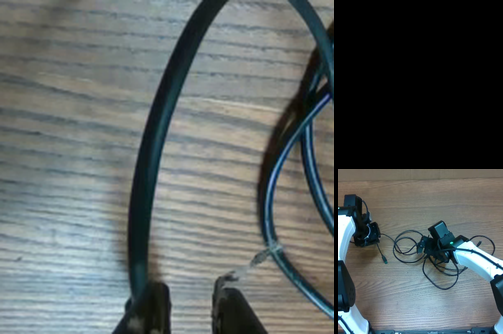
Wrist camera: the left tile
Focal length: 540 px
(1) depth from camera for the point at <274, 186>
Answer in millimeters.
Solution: 191 millimeters.
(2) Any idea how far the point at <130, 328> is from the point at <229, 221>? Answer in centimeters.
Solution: 12.6 centimeters.
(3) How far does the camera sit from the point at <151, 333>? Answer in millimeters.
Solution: 76 millimeters.
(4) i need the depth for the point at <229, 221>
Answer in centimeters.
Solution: 19.9 centimeters.
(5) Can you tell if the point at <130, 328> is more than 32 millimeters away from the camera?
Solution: Yes.
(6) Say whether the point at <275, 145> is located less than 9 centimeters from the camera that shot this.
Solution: No.
